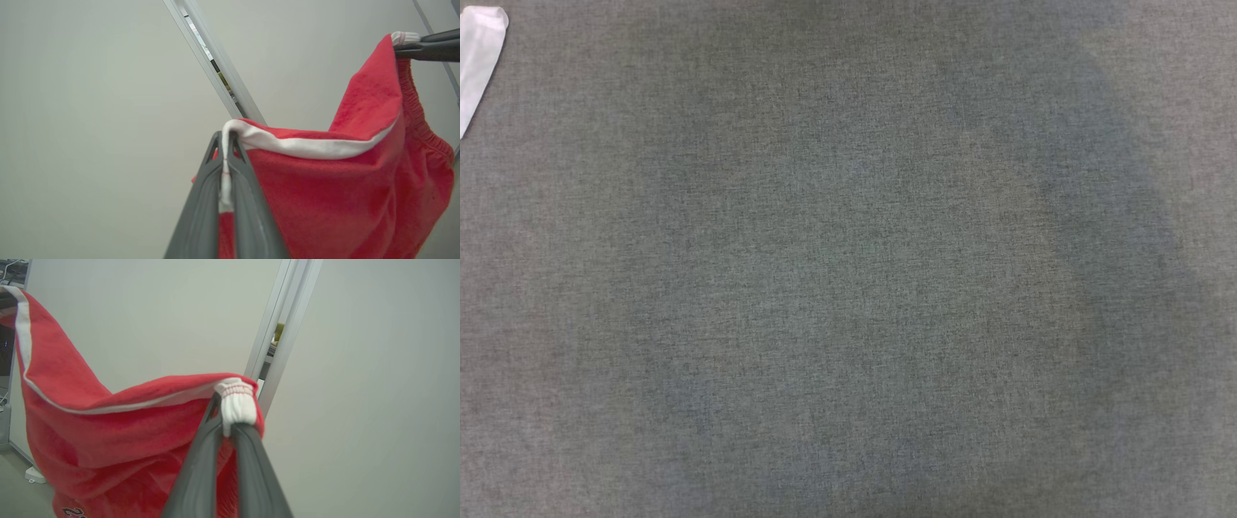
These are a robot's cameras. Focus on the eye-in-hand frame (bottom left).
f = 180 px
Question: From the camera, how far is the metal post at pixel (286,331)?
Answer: 0.392 meters.

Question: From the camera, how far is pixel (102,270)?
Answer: 0.501 meters.

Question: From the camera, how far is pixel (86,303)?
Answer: 0.517 meters.

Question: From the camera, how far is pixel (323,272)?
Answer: 0.361 meters.

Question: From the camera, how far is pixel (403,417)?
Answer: 0.335 meters.

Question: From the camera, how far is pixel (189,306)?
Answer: 0.450 meters.

